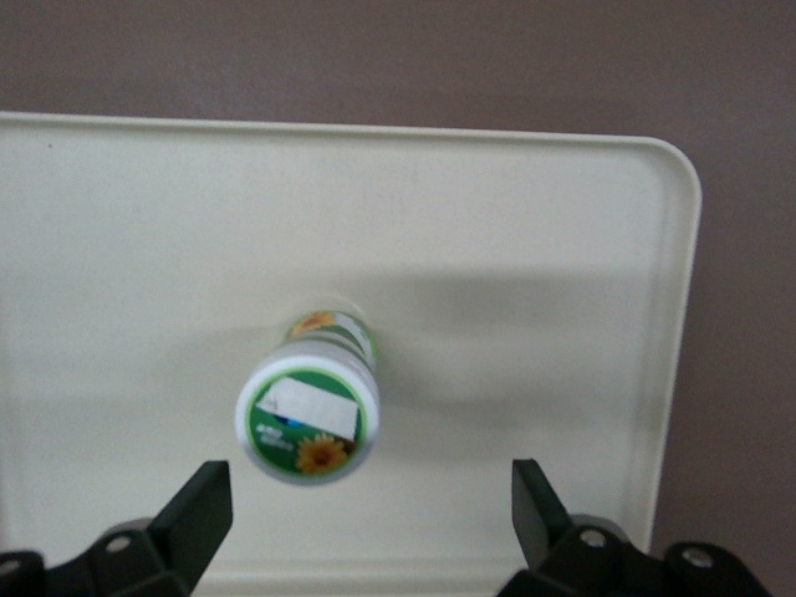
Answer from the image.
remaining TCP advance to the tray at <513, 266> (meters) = 0.12
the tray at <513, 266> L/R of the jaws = right
